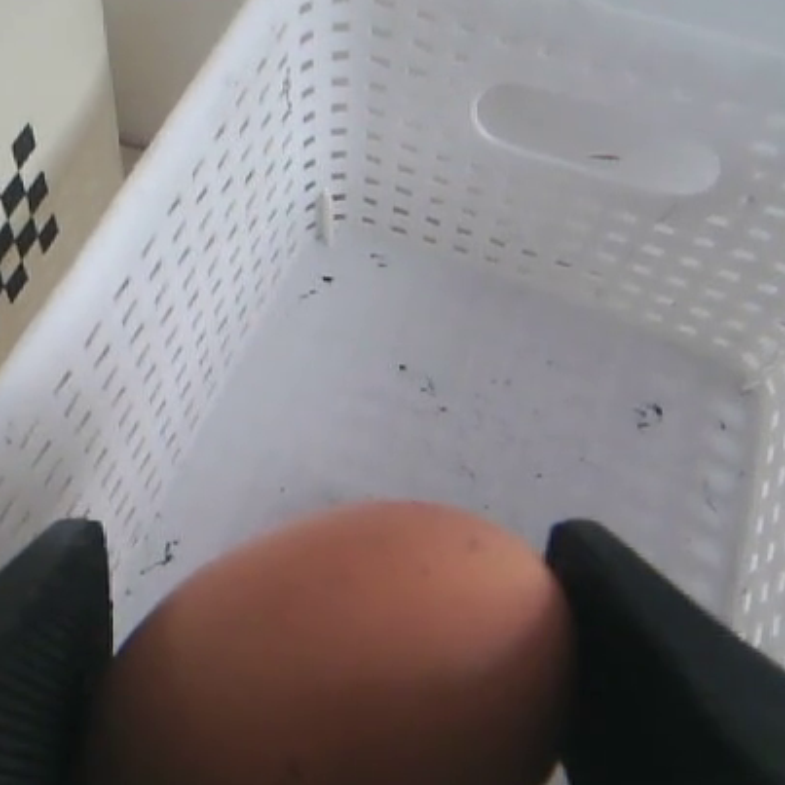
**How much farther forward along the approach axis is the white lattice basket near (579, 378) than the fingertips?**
The fingertips would draw level with the white lattice basket near (579, 378) after a forward move of 12.1 cm.

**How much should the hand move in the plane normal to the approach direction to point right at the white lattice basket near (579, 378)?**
To center the white lattice basket near (579, 378) on the tool axis, the gripper moves 6.5 cm to the right and 2.5 cm down.

